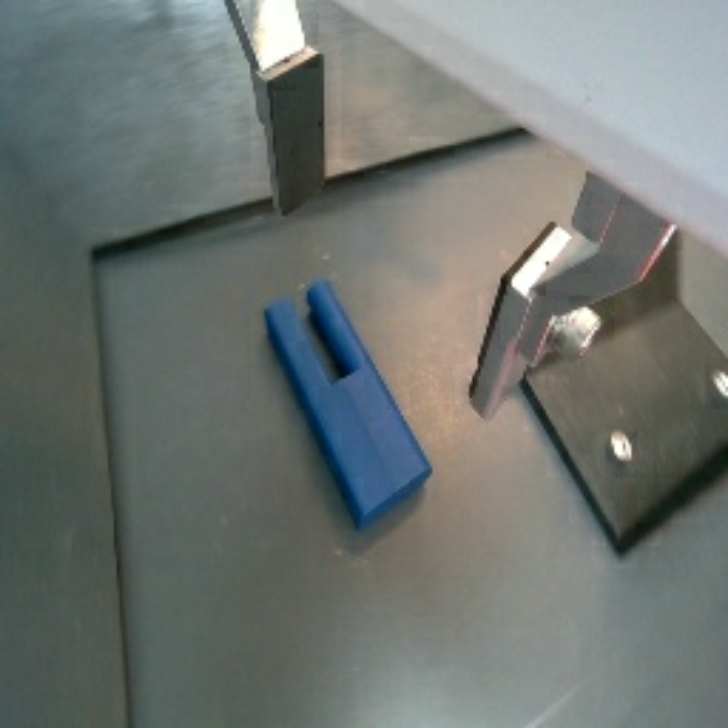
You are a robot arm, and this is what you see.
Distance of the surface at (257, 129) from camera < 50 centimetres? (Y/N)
Y

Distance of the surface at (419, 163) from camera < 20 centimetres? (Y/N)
N

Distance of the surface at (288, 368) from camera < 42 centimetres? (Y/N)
Y

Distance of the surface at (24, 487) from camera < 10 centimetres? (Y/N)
N

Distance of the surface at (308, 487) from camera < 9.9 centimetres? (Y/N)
N

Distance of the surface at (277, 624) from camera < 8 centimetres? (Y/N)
N

